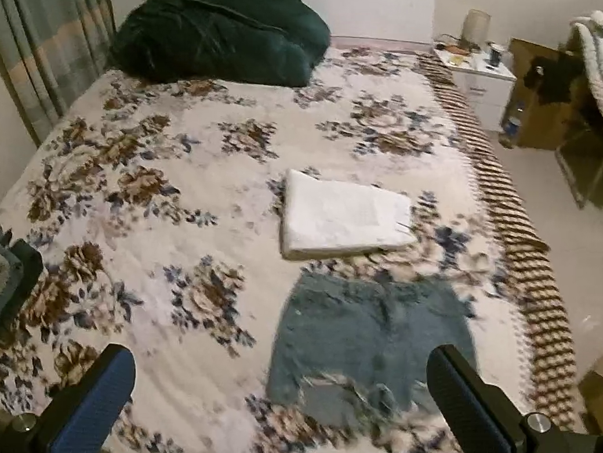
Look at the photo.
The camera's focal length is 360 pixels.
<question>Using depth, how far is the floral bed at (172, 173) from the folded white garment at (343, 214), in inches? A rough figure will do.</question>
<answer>21 inches</answer>
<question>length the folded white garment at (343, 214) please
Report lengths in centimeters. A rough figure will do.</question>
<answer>34 centimeters</answer>
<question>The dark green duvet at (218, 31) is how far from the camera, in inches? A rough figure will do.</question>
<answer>50 inches</answer>
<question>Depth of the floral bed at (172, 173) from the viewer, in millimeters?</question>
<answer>1033 millimeters</answer>
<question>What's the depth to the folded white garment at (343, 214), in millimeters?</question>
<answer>858 millimeters</answer>
